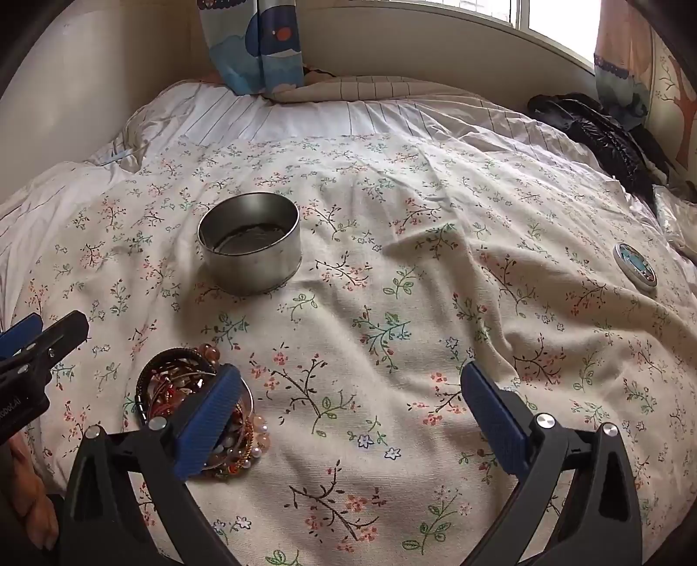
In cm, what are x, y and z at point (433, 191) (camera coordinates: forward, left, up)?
(30.5, -10.3, 12.5)

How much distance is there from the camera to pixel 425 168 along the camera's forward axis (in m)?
0.368

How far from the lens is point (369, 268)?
0.252m

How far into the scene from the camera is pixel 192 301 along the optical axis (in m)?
0.224

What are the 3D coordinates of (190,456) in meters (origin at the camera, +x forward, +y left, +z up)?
(0.061, 0.050, -0.051)

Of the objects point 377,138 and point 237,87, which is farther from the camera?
point 237,87

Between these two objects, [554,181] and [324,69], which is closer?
[554,181]

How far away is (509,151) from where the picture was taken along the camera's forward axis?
1.537 feet

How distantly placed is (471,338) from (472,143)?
1.715ft

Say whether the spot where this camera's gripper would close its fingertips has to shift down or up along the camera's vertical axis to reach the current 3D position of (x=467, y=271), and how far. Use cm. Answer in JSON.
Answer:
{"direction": "up", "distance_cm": 5.4}

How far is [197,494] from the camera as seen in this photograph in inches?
4.06

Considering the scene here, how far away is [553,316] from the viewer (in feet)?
0.651

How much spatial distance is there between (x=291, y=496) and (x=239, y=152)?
1.934 feet

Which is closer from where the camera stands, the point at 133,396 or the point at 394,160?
the point at 133,396

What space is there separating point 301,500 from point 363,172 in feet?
1.217

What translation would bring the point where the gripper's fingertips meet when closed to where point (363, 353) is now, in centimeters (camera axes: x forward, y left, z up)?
(7.0, -0.9, -0.9)

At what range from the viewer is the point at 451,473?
12.0 centimetres

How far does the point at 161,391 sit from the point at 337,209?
10.47 inches

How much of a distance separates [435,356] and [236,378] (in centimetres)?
14.1

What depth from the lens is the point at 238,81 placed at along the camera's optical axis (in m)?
0.625

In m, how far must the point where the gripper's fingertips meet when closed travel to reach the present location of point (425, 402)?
0.066

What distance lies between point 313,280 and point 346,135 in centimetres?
43.7

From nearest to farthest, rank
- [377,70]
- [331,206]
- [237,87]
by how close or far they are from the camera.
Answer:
[331,206]
[237,87]
[377,70]

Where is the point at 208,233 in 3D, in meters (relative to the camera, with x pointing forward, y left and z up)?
(0.236, 0.141, 0.059)

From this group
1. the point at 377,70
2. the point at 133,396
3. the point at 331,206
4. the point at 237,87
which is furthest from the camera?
the point at 377,70

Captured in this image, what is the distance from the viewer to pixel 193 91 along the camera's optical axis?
1.809ft

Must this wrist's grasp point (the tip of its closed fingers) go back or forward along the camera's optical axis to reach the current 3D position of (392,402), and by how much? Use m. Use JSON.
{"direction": "forward", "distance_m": 0.038}
